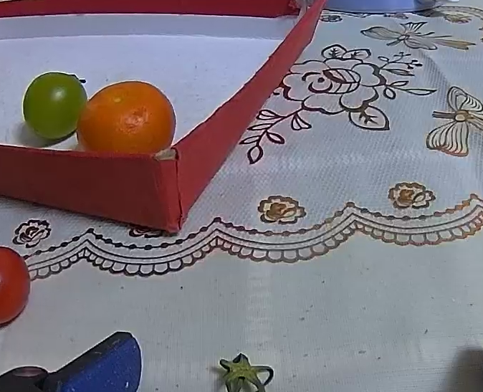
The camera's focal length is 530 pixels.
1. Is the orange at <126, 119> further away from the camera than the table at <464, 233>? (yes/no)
yes
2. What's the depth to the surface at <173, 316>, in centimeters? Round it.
approx. 17 centimeters
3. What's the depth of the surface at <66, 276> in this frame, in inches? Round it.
approx. 8 inches
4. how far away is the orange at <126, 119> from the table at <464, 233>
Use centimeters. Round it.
approx. 14 centimeters
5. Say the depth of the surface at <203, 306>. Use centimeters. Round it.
approx. 17 centimeters
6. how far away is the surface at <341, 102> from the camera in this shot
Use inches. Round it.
approx. 11 inches
